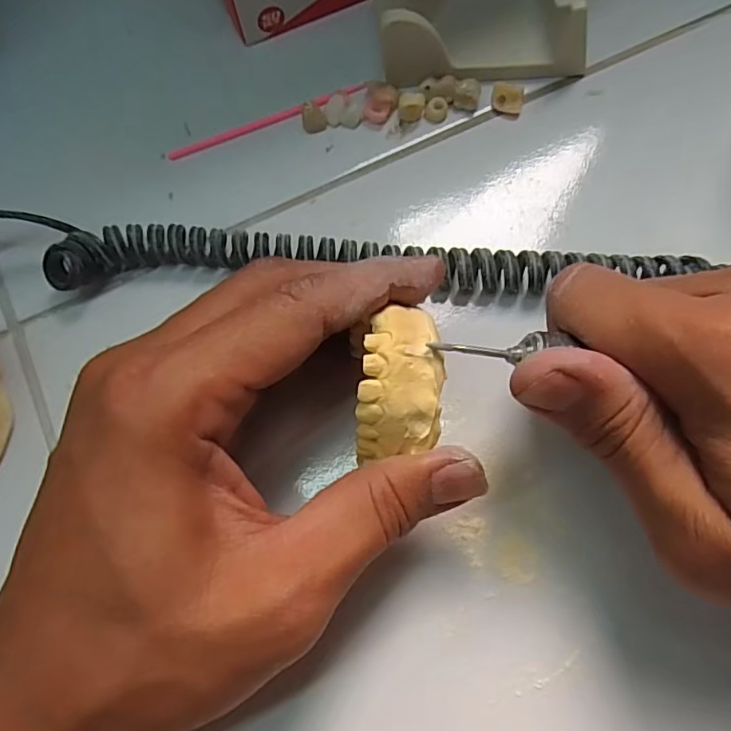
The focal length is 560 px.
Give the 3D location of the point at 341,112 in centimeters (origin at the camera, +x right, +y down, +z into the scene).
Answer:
(-1.1, -11.1, 24.1)

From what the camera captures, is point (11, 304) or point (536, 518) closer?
point (536, 518)

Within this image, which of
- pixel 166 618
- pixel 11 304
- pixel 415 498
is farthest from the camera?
pixel 11 304

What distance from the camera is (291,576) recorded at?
5.45 inches

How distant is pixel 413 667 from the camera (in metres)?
0.18

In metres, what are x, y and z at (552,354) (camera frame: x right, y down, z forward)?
(0.048, -0.003, 0.144)

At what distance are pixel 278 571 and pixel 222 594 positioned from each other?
0.54 inches

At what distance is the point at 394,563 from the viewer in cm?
19.3

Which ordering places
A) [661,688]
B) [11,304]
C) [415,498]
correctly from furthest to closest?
[11,304] > [661,688] > [415,498]

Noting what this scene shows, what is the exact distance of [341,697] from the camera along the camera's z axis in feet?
0.60

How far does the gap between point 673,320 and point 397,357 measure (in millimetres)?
71

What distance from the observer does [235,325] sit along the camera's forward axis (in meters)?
0.14

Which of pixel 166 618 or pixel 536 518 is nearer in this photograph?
pixel 166 618

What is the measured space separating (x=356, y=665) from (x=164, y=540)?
0.292 feet

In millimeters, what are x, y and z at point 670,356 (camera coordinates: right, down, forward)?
(75, -2, 136)

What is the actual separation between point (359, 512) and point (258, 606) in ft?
0.11

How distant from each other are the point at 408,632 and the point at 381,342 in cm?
9.9

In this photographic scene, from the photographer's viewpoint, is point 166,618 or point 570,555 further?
point 570,555

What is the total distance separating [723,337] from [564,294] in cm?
4.6

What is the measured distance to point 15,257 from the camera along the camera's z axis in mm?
234

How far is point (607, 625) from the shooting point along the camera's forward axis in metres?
0.18

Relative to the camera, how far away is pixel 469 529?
0.635 ft

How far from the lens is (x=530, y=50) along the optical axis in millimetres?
243
